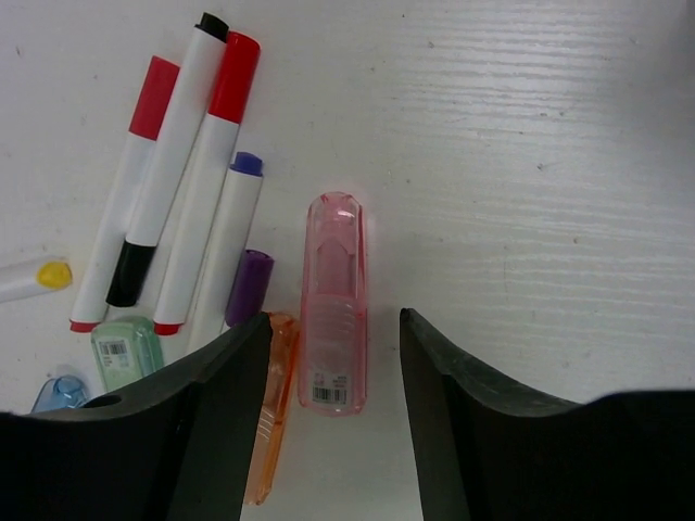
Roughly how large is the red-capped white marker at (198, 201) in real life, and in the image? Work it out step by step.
Actual size ≈ 12.1 cm
Opposite edges: (162, 335), (245, 36)
Size in the image = √((245 - 162)² + (335 - 36)²) = 310 px
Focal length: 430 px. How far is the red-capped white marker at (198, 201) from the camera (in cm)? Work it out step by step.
Distance = focal length · actual size / size in the image = 430 · 12.1 / 310 = 16.8 cm
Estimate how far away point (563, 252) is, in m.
0.150
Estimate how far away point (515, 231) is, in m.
0.152
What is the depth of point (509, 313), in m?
0.157
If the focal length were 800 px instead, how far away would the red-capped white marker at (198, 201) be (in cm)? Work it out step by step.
Distance = focal length · actual size / size in the image = 800 · 12.1 / 310 = 31.2 cm
